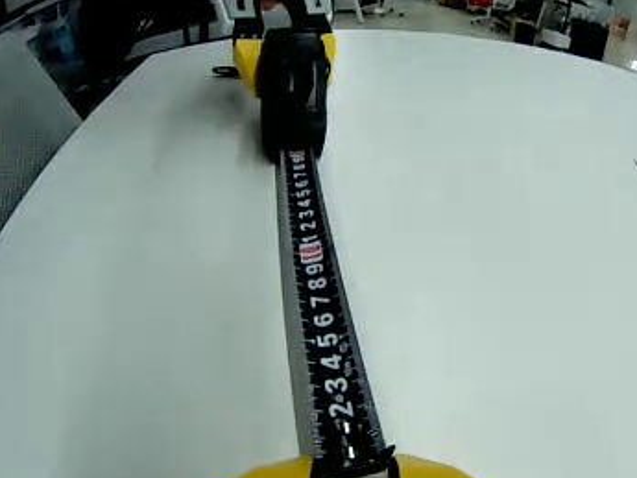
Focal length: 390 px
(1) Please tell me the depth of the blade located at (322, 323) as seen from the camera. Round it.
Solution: The range from the camera to the blade located at (322, 323) is 16cm.
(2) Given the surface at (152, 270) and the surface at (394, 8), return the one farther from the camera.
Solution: Of the pair the surface at (152, 270) and the surface at (394, 8), the one farther out is the surface at (394, 8).
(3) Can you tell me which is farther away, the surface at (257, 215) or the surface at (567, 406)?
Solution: Of the surface at (257, 215) and the surface at (567, 406), the one with the larger depth is the surface at (257, 215).
